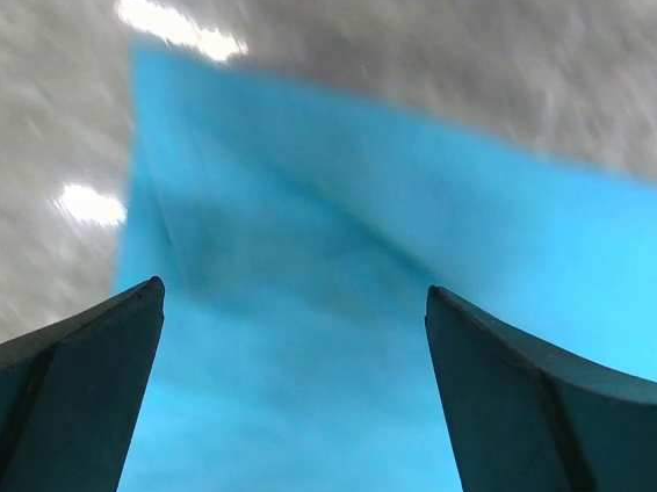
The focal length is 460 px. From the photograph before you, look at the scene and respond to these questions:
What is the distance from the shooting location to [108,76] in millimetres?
154

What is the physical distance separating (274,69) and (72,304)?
123 mm

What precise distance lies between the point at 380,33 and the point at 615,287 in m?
0.156

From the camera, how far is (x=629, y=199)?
7.80 inches

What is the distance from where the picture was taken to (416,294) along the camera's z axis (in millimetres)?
198

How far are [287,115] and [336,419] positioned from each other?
0.461 ft

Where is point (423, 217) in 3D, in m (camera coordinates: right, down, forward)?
(0.038, -0.012, 0.187)

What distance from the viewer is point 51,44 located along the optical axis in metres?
0.149

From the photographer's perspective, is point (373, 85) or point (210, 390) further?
point (210, 390)

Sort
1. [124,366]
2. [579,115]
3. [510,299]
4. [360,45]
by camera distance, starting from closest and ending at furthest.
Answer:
[124,366] → [360,45] → [579,115] → [510,299]

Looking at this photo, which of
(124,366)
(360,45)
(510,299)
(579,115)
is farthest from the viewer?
(510,299)

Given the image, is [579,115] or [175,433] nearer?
[579,115]

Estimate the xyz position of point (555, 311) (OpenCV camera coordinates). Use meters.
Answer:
(0.104, 0.030, 0.212)

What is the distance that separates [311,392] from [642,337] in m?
0.162

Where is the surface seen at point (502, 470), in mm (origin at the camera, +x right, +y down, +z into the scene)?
(35, 45, 92)

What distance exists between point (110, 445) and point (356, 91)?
0.451ft

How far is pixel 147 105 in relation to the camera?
159 millimetres

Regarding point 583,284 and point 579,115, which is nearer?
point 579,115

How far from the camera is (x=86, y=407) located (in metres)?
0.098

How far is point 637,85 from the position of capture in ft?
0.600

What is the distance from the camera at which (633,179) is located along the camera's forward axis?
196mm

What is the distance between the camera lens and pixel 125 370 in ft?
0.389

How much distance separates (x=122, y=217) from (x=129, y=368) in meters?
0.072
